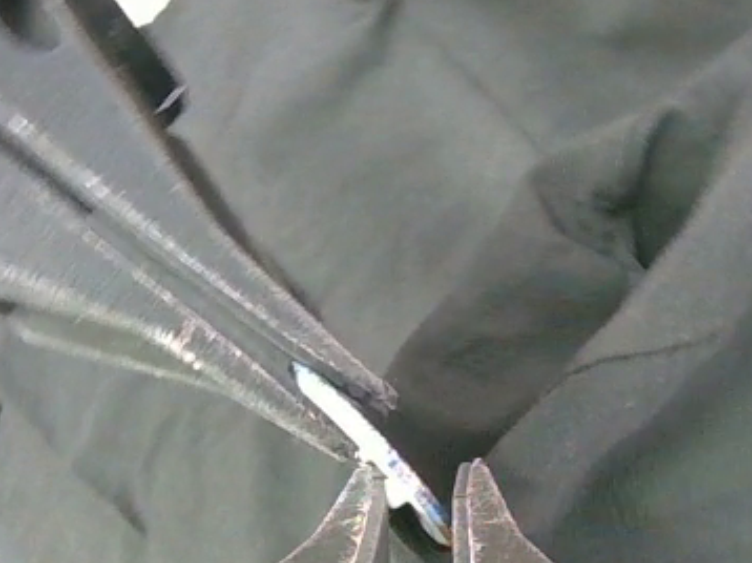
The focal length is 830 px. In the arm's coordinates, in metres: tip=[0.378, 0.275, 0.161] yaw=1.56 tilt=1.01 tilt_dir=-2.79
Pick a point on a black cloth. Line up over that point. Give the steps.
Black cloth: at (645, 221)
Spot straight below the gripper: (653, 448)
Gap right in the image ~ 0.016 m
Gap up in the image ~ 0.061 m
Image right, in the arm's axes = (cos(yaw), sin(yaw)) = (cos(1.56), sin(1.56)) = (0.011, 1.000)
Image up, in the arm's axes = (-sin(yaw), cos(yaw)) = (-1.000, 0.011)
Move = gap right * image right + gap up * image up = 0.016 * (0.011, 1.000) + 0.061 * (-1.000, 0.011) = (-0.061, 0.017) m
Target = tip + move = (0.378, 0.275) + (-0.061, 0.017) = (0.317, 0.292) m
Length of the move = sqrt((-0.061)**2 + 0.017**2) = 0.063 m
Lined up before the move (within 0.02 m)? 0.063 >= 0.02, so no
